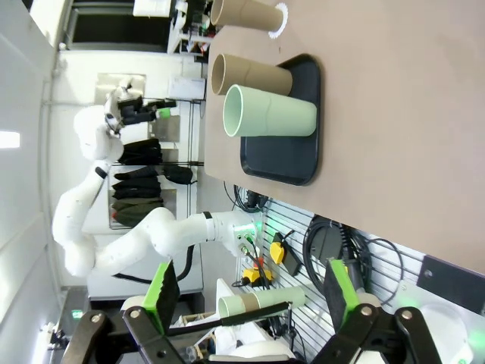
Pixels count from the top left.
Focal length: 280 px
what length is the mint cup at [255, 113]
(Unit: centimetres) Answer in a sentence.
It measures roughly 17.0 cm.
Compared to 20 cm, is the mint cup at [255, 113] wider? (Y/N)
N.
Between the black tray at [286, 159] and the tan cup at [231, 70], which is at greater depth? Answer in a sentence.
The black tray sits farther back.
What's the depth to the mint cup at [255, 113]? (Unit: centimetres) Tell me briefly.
Close to 42.0 cm.
